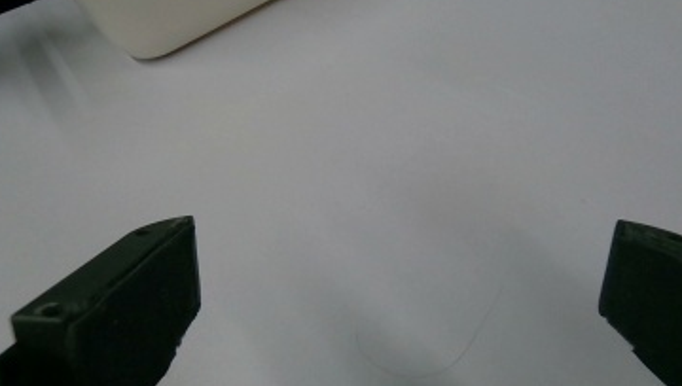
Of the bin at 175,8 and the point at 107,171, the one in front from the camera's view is the point at 107,171.
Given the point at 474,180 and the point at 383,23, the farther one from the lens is the point at 383,23.
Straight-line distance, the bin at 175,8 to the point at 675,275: 35.5 cm.
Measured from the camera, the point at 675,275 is 7.1 cm away.
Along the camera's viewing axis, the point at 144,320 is 6.1 cm out.
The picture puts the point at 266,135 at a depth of 25.7 cm.
